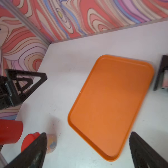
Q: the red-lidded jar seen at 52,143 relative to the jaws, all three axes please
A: Left: 5.7 inches, down: 10.6 inches, forward: 6.6 inches.
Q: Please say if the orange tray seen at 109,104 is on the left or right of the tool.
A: Right.
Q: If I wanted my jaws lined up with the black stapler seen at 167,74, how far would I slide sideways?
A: Right: 8.6 inches.
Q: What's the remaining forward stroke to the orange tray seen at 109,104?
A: 8.1 inches.
